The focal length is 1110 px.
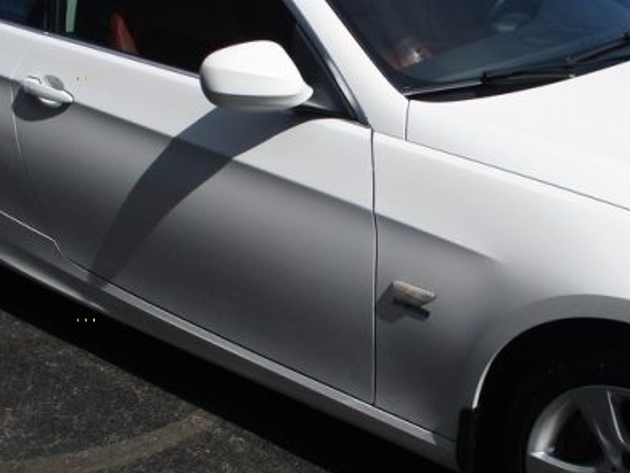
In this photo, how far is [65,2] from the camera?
3.71 metres

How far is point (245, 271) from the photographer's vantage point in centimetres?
308

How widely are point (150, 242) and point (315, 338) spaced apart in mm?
675

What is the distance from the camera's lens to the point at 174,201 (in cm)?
322

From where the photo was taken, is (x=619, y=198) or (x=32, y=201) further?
(x=32, y=201)

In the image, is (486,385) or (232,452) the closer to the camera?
(486,385)

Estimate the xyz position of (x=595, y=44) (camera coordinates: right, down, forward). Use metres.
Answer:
(0.84, -0.57, 3.27)

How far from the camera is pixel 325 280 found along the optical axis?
2867 millimetres

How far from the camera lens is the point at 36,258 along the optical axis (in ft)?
12.8

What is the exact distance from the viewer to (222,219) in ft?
10.1

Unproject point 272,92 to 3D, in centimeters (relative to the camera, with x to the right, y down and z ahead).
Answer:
(-10, -36, 277)

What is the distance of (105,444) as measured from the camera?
11.4 feet

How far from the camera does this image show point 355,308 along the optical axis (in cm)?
282

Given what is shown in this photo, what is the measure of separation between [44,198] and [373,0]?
1345mm

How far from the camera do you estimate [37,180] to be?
371 cm

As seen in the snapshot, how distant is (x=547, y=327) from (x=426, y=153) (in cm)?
53

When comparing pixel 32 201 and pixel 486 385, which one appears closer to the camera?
pixel 486 385

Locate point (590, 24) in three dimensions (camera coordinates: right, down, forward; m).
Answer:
(0.85, -0.66, 3.39)

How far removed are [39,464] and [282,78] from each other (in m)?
1.44

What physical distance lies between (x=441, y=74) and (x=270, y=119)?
47cm

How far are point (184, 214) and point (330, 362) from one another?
0.62 metres
